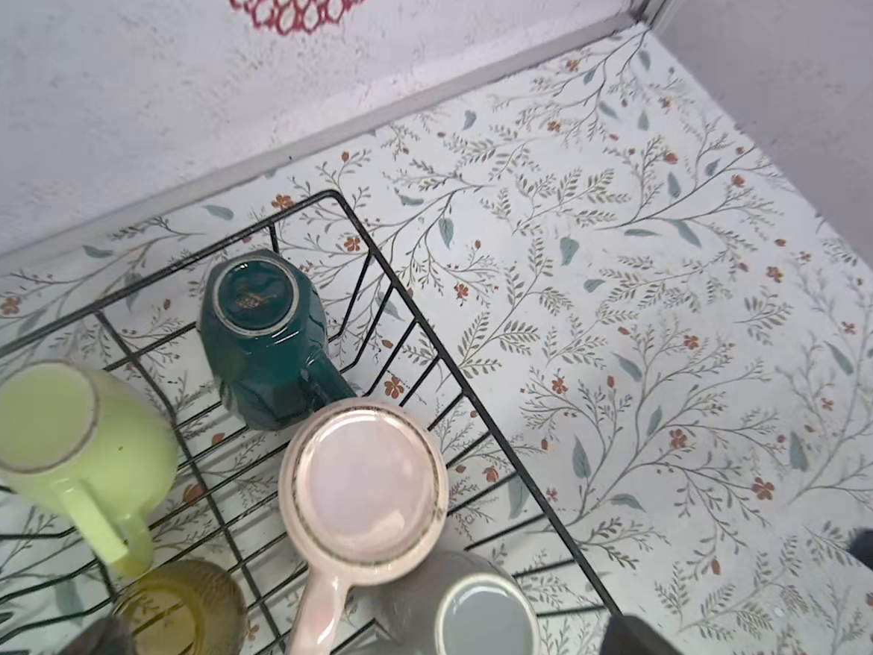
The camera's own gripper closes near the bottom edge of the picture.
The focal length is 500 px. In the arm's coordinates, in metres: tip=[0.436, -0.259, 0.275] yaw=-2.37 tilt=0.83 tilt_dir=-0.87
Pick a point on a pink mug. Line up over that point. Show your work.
Pink mug: pixel (363, 492)
Spot straight below the gripper: (344, 599)
Offset right in the image ≈ 0.008 m
Offset up in the image ≈ 0.044 m
Image right, in the arm's axes = (cos(yaw), sin(yaw)) = (cos(-2.37), sin(-2.37)) = (-0.717, -0.697)
Image up, in the arm's axes = (-sin(yaw), cos(yaw)) = (0.697, -0.717)
Move = offset right * image right + offset up * image up = 0.008 * (-0.717, -0.697) + 0.044 * (0.697, -0.717) = (0.025, -0.037) m
New position = tip + move = (0.436, -0.259) + (0.025, -0.037) = (0.461, -0.296) m
Length of the move = sqrt(0.025^2 + (-0.037)^2) = 0.045 m
Lined up already (within 0.02 m)? 0.045 >= 0.02, so no
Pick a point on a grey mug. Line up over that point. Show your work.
Grey mug: pixel (457, 617)
Spot straight below the gripper: (344, 599)
Offset right in the image ≈ 0.055 m
Offset up in the image ≈ -0.009 m
Image right, in the arm's axes = (cos(yaw), sin(yaw)) = (cos(-2.37), sin(-2.37)) = (-0.717, -0.697)
Image up, in the arm's axes = (-sin(yaw), cos(yaw)) = (0.697, -0.717)
Move = offset right * image right + offset up * image up = 0.055 * (-0.717, -0.697) + (-0.009) * (0.697, -0.717) = (-0.046, -0.032) m
New position = tip + move = (0.436, -0.259) + (-0.046, -0.032) = (0.390, -0.291) m
Length of the move = sqrt((-0.046)^2 + (-0.032)^2) = 0.056 m
Lined up already (within 0.02 m)? 0.056 >= 0.02, so no
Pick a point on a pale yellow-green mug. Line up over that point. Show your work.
Pale yellow-green mug: pixel (80, 446)
Spot straight below the gripper: (344, 599)
Offset right in the image ≈ -0.131 m
Offset up in the image ≈ 0.066 m
Image right, in the arm's axes = (cos(yaw), sin(yaw)) = (cos(-2.37), sin(-2.37)) = (-0.717, -0.697)
Image up, in the arm's axes = (-sin(yaw), cos(yaw)) = (0.697, -0.717)
Move = offset right * image right + offset up * image up = -0.131 * (-0.717, -0.697) + 0.066 * (0.697, -0.717) = (0.140, 0.044) m
New position = tip + move = (0.436, -0.259) + (0.140, 0.044) = (0.576, -0.215) m
Length of the move = sqrt(0.140^2 + 0.044^2) = 0.147 m
Lined up already (within 0.02 m)? 0.147 >= 0.02, so no
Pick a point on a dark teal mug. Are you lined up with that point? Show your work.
Dark teal mug: pixel (263, 318)
Spot straight below the gripper: (344, 599)
Offset right in the image ≈ -0.046 m
Offset up in the image ≈ 0.131 m
Image right, in the arm's axes = (cos(yaw), sin(yaw)) = (cos(-2.37), sin(-2.37)) = (-0.717, -0.697)
Image up, in the arm's axes = (-sin(yaw), cos(yaw)) = (0.697, -0.717)
Move = offset right * image right + offset up * image up = -0.046 * (-0.717, -0.697) + 0.131 * (0.697, -0.717) = (0.124, -0.062) m
New position = tip + move = (0.436, -0.259) + (0.124, -0.062) = (0.560, -0.321) m
Length of the move = sqrt(0.124^2 + (-0.062)^2) = 0.139 m
Lined up (within 0.02 m)? 0.139 >= 0.02, so no
